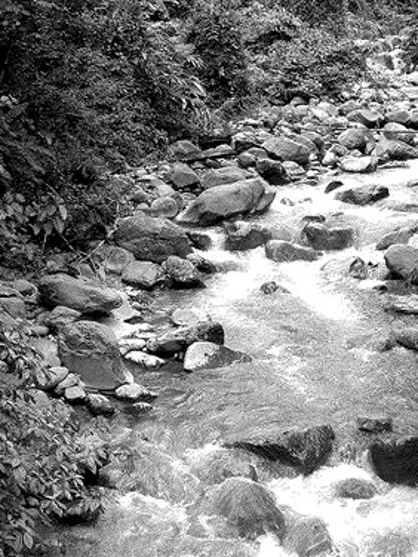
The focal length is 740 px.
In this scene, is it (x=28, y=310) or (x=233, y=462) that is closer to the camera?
(x=233, y=462)

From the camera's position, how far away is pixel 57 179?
9.93 m

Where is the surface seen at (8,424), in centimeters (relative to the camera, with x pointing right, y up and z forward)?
(-115, -84, 439)

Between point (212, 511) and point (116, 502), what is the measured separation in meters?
0.77

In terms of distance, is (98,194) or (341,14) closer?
(98,194)

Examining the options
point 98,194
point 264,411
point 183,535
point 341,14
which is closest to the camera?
point 183,535

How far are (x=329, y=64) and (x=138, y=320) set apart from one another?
13.2m

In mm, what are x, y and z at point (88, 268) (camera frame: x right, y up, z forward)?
(-1543, 126, 9648)

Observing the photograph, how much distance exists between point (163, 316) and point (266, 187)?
450cm

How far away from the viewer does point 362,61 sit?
66.5 ft

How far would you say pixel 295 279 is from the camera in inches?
403

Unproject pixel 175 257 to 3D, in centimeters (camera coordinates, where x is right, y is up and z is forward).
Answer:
(-46, 30, 1035)

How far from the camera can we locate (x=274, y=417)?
277 inches

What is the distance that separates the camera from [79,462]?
18.6 ft

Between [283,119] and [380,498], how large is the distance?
39.3 feet

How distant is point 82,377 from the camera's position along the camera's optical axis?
291 inches

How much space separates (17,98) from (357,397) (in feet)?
19.0

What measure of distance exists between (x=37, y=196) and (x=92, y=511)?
199 inches

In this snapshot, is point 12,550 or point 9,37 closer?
point 12,550

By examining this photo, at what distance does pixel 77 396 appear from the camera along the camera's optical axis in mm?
7068

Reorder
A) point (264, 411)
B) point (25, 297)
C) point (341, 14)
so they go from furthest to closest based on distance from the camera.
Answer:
point (341, 14) → point (25, 297) → point (264, 411)

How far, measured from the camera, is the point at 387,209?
12.0 meters

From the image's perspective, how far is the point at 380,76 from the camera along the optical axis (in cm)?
2072
